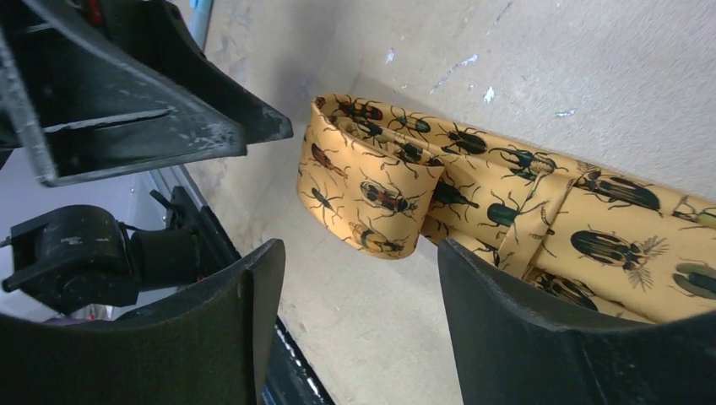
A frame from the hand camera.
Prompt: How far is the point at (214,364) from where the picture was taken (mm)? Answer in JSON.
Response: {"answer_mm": 79}

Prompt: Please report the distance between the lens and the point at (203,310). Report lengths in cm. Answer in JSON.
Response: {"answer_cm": 8}

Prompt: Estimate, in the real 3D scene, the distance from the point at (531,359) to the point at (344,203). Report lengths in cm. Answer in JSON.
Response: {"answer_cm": 12}

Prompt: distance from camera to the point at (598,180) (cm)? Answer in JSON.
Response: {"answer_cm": 14}

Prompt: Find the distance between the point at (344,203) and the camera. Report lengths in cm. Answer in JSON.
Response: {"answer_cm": 18}

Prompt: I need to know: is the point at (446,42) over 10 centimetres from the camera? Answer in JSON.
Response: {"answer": true}

